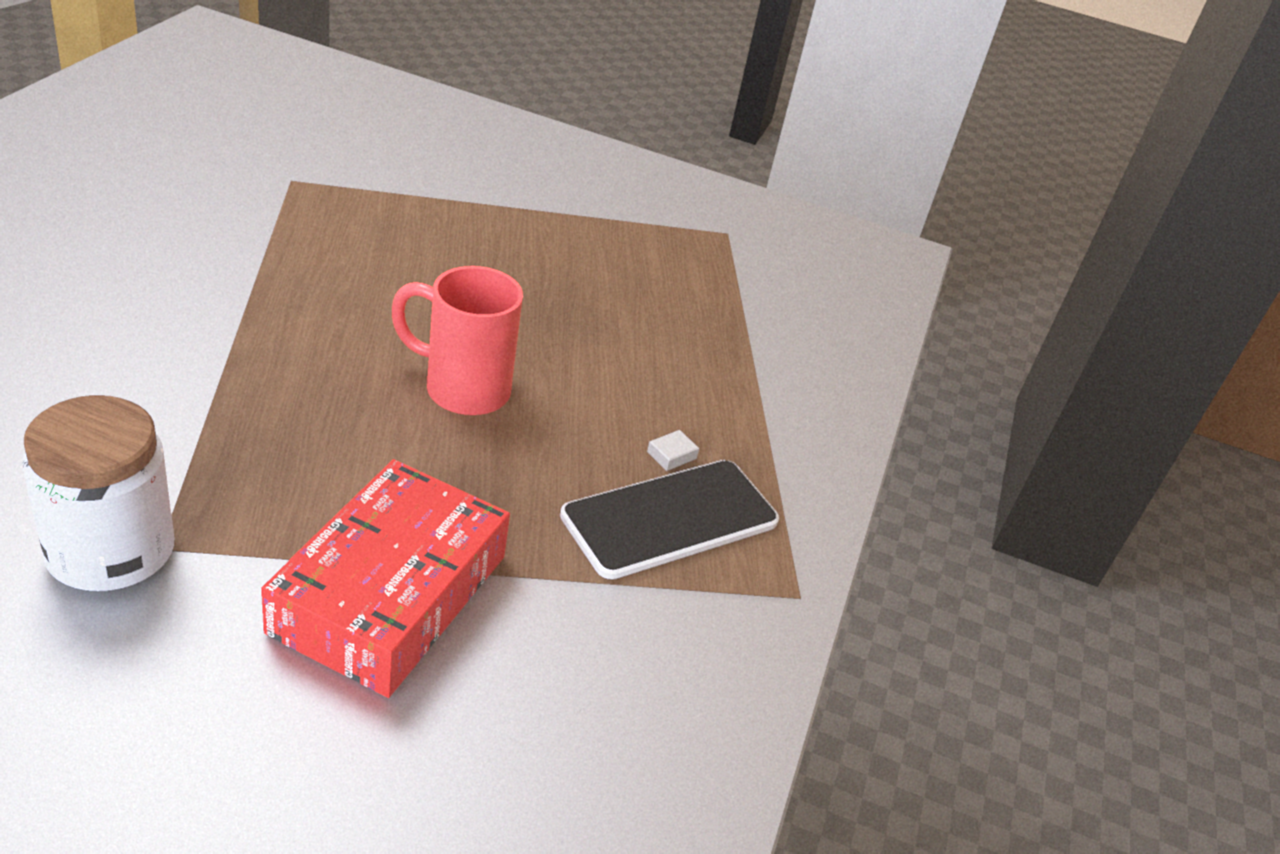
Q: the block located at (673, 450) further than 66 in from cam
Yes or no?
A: No
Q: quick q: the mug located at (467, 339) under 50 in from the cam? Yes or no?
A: Yes
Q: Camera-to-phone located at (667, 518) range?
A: Approx. 33.9 in
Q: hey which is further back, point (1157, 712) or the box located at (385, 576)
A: Point (1157, 712)
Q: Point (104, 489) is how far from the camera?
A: Approx. 27.1 in
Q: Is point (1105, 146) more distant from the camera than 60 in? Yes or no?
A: Yes
